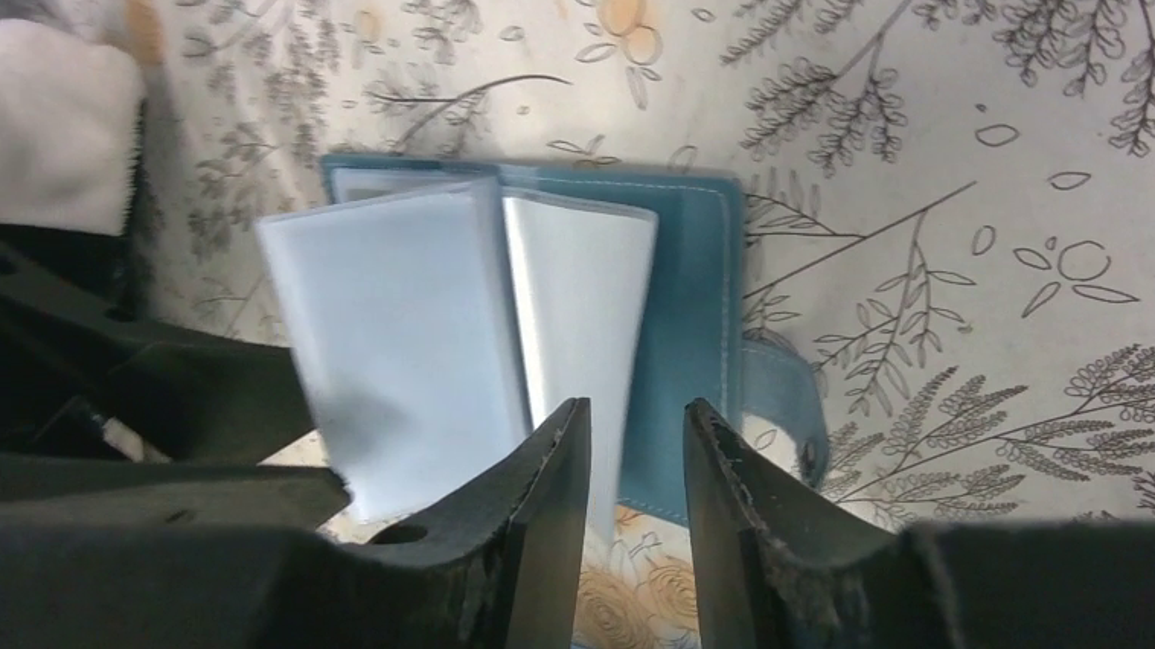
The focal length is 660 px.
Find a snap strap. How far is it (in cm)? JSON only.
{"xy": [787, 407], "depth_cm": 17.1}
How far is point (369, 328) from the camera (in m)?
0.177
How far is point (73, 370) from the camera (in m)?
0.201
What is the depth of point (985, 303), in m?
0.137
